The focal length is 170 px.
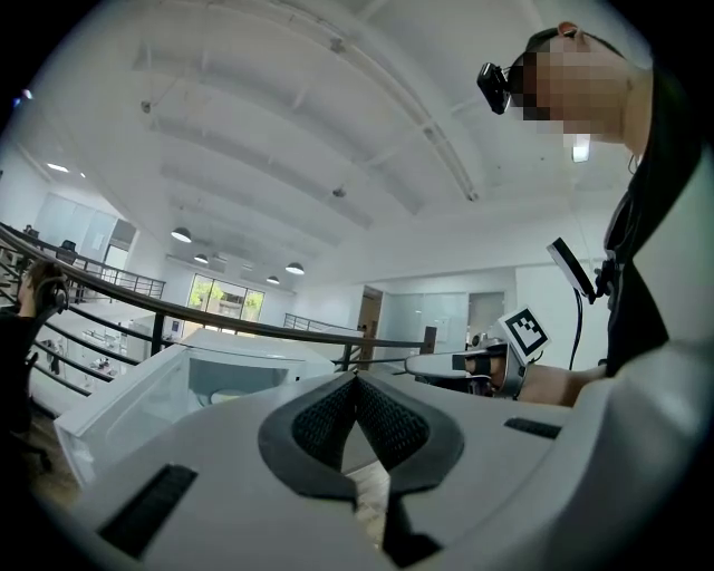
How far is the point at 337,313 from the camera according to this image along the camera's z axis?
506.6 centimetres

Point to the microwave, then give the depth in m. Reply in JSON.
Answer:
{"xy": [224, 374], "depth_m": 0.484}

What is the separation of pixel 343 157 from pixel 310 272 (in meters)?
4.322

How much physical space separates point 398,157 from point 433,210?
4.355 ft

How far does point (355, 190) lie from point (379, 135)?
4.393ft

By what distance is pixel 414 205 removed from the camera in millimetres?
3289

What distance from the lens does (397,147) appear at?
80.11 inches

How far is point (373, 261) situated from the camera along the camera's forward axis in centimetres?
406.4

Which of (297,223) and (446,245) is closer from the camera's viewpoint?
(446,245)

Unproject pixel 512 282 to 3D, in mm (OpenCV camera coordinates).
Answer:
(3651, -82, 3164)

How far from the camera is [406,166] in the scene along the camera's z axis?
2470 millimetres

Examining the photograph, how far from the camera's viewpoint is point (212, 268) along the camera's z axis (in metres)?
5.198

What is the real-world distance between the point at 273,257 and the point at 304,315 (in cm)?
257.8

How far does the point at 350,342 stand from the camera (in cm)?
153.9

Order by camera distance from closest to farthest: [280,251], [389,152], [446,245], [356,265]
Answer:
[389,152]
[446,245]
[356,265]
[280,251]

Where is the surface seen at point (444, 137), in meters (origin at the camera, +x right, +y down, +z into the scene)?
(1.117, -1.914, 1.612)

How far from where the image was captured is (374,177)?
2623 mm

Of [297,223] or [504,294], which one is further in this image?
[297,223]
